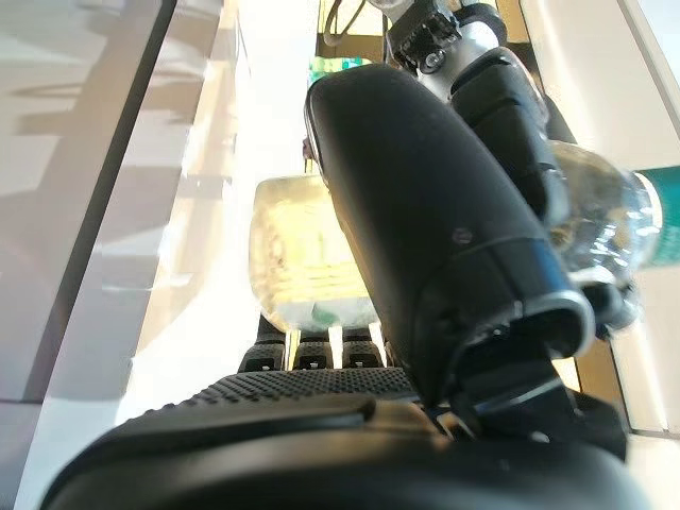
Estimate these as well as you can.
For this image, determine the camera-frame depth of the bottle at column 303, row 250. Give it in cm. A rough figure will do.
12 cm.

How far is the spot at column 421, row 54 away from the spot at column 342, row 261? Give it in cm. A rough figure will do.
17 cm.

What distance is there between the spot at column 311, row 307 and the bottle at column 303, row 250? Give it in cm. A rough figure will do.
2 cm.

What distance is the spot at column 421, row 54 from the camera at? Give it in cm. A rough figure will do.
21 cm.

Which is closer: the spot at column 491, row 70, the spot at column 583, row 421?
The spot at column 583, row 421.

